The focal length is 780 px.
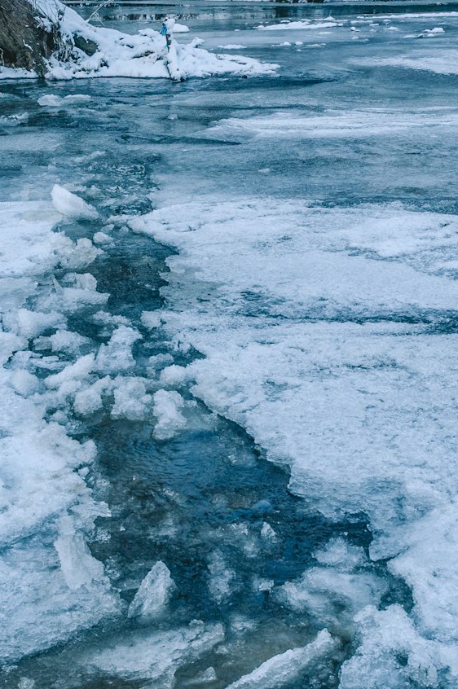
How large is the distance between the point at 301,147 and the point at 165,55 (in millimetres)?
3447

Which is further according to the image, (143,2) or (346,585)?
(143,2)

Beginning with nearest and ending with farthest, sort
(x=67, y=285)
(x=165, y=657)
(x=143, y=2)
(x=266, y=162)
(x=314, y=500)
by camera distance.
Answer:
(x=165, y=657) → (x=314, y=500) → (x=67, y=285) → (x=266, y=162) → (x=143, y=2)

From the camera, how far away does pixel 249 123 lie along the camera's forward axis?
5.35 meters

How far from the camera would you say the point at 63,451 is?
185 centimetres

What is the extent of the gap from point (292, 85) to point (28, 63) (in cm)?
273

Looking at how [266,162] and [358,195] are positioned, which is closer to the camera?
[358,195]

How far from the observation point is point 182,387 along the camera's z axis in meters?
2.14

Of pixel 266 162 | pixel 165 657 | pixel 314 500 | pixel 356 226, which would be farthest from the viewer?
pixel 266 162

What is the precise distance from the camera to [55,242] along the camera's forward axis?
319cm

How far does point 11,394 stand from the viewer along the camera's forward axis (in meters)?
2.11

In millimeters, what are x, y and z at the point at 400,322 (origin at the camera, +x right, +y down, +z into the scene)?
(547, -65, 2501)

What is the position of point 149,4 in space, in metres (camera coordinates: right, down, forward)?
(-1.56, -6.64, 16.00)

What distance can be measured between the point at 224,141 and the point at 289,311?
2581 millimetres

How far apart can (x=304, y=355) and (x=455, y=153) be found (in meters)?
2.53

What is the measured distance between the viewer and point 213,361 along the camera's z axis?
2270mm

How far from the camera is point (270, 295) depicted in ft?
8.96

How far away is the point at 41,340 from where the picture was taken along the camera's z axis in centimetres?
242

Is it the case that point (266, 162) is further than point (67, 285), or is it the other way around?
point (266, 162)

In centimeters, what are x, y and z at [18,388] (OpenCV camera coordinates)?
(-58, 12, 213)

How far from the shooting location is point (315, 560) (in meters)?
1.51

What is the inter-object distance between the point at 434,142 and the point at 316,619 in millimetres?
3762

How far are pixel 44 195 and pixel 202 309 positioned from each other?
1.64m
